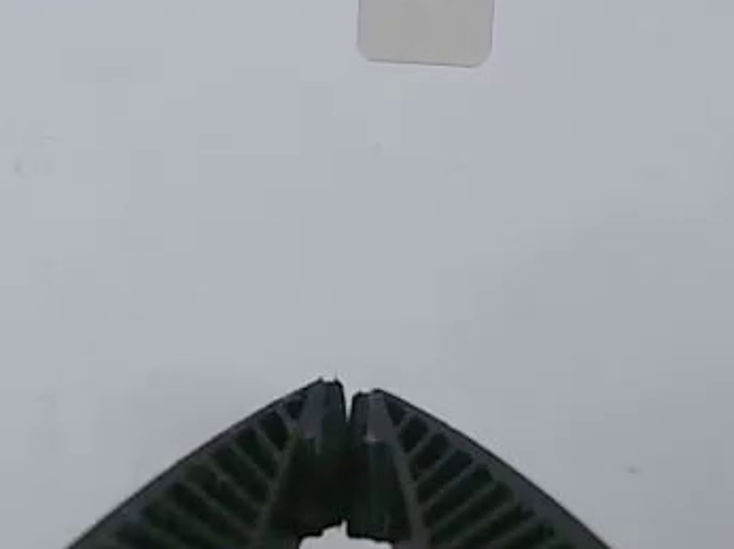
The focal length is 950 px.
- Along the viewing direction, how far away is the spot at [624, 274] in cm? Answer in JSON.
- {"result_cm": 42.5}
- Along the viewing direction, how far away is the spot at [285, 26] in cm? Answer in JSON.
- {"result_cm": 39.6}
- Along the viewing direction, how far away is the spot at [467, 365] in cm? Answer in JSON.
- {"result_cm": 44.9}
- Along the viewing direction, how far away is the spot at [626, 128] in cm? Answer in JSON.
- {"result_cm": 40.0}
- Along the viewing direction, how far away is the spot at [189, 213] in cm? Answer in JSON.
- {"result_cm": 43.2}
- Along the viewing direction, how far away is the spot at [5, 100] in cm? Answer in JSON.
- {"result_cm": 41.9}
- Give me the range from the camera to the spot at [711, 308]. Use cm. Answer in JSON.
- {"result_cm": 42.7}
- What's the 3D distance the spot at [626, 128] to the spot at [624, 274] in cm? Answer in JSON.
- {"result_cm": 6.8}
